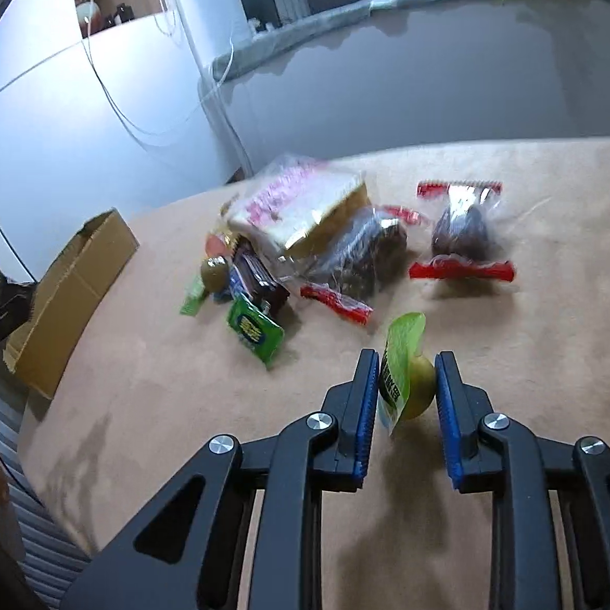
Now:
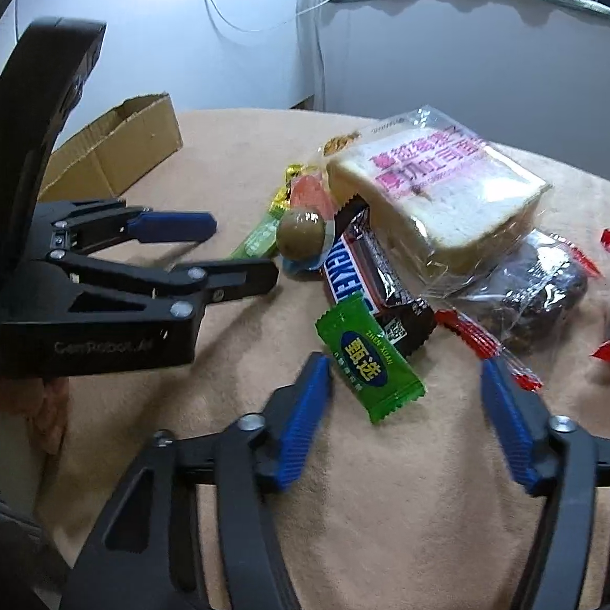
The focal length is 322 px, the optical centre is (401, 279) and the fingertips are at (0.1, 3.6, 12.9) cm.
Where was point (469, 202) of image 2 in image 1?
[305, 210]
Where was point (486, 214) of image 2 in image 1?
[316, 213]
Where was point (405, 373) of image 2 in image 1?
[273, 328]
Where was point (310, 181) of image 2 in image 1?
[213, 238]
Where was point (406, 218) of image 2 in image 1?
[265, 237]
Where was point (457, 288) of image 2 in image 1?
[305, 268]
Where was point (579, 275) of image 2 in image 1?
[382, 225]
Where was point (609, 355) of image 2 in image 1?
[423, 273]
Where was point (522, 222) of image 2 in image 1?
[348, 208]
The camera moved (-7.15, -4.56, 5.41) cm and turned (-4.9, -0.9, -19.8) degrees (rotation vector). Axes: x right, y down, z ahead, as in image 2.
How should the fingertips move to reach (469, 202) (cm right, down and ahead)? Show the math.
Match in image 1: (305, 210)
Lens distortion: small
With the camera's turn undone = (305, 210) rotated by (4.9, 0.9, 19.8) degrees = (342, 153)
Parallax in x = 342 − 469 = -127 px
Pixels from centre = 342 − 401 = -59 px
Depth = (focal length × move right − pixels from centre × move ahead) / parallax = (322 × (-7.15) − (-59) × 5.41) / (-127) = (-2302.3 − (-319.19)) / (-127) = -1983.11 / (-127) = 15.6 cm
Right of the camera ≈ 3.4 cm
Down from the camera ≈ -3.9 cm
Offset = (right, down, depth) − fingertips = (3.4, -3.9, 15.6) − (0.1, 3.6, 12.9) = (3.3, -7.5, 2.7) cm
Between the fingers? no
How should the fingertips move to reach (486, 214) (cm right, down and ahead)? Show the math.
Match in image 1: (316, 213)
Lens distortion: small
With the camera's turn undone = (316, 213) rotated by (4.9, 0.9, 19.8) degrees = (352, 160)
Parallax in x = 352 − 486 = -134 px
Pixels from centre = 352 − 401 = -49 px
Depth = (focal length × move right − pixels from centre × move ahead) / parallax = (322 × (-7.15) − (-49) × 5.41) / (-134) = (-2302.3 − (-265.09)) / (-134) = -2037.21 / (-134) = 15.2 cm
Right of the camera ≈ 4.2 cm
Down from the camera ≈ -3.2 cm
Offset = (right, down, depth) − fingertips = (4.2, -3.2, 15.2) − (0.1, 3.6, 12.9) = (4.1, -6.8, 2.3) cm
Between the fingers? no
